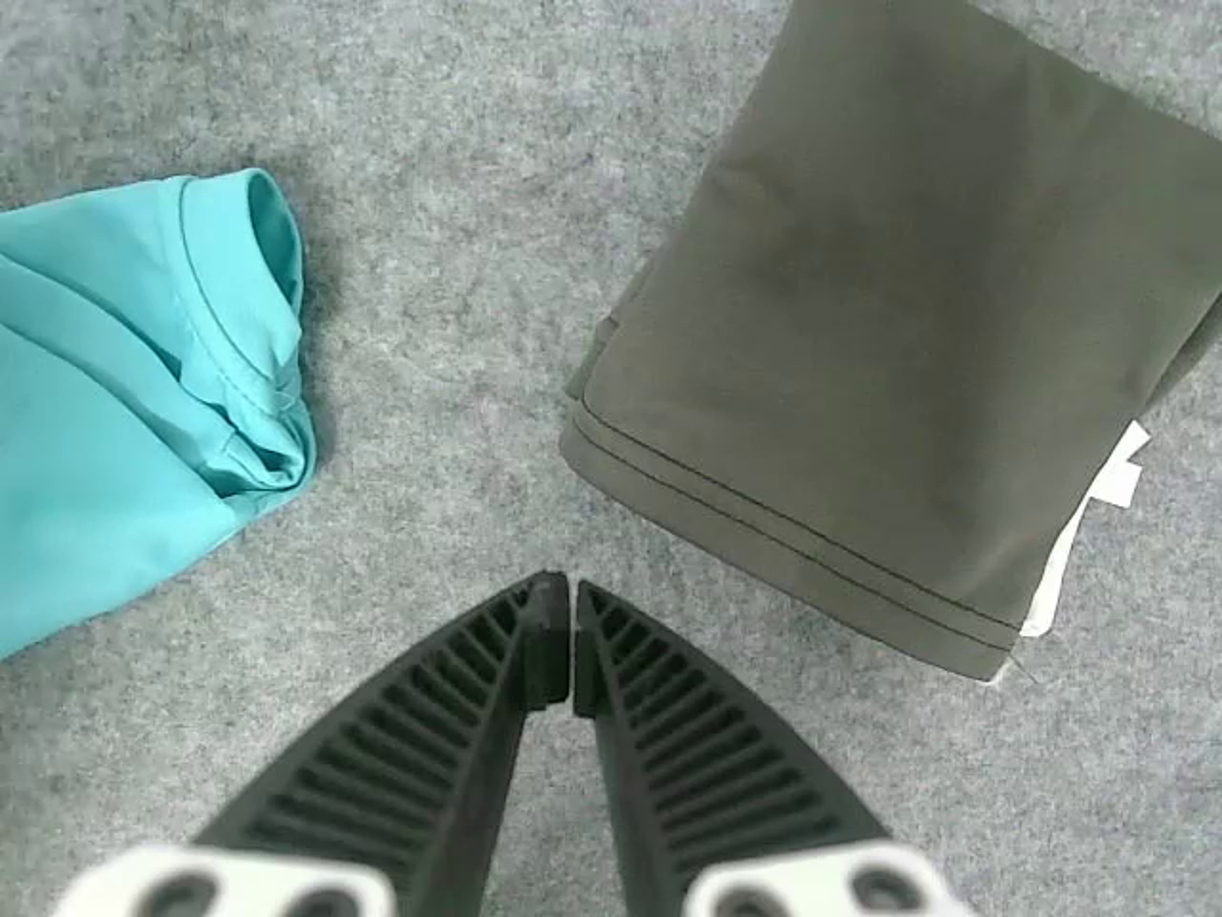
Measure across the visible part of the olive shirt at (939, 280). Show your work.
Physical size ≈ 16.2 cm
Endpoints: (761, 579), (1069, 64)
Size in the image = √((1069 - 761)² + (579 - 64)²) = 600 px
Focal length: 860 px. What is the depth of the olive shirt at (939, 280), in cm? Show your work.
Distance = focal length × physical size / size in the image = 860 × 16.2 / 600 = 23.2 cm
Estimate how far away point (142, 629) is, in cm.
27.6
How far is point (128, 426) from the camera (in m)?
0.249
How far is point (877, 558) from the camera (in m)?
0.242
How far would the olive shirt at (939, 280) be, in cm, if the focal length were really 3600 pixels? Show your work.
Distance = focal length × physical size / size in the image = 3600 × 16.2 / 600 = 97.2 cm
